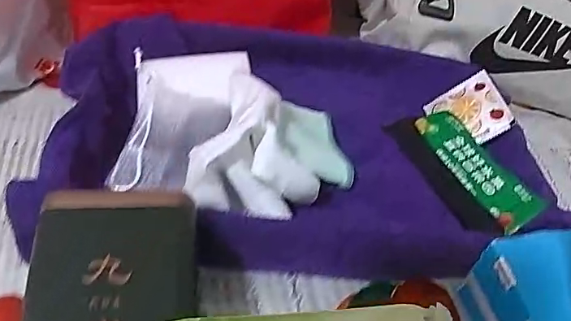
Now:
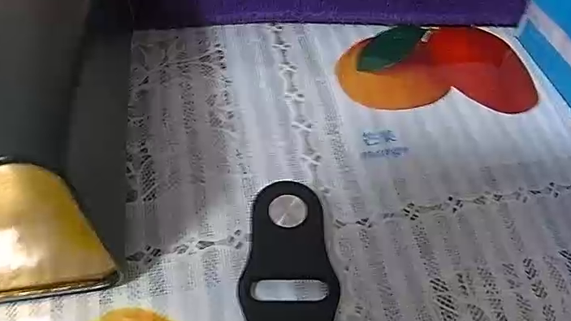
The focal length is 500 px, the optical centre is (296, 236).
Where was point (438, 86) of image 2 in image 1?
out of view
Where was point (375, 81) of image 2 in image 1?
out of view
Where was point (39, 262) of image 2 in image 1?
out of view
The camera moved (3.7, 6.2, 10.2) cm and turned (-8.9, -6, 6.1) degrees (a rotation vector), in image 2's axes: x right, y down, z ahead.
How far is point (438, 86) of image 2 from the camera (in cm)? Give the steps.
Same point in image 1: out of view, so can't triangulate
Depth by eye ~ 17.9 cm
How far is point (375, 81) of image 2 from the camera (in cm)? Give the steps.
Same point in image 1: out of view, so can't triangulate
Depth by eye ~ 17.8 cm
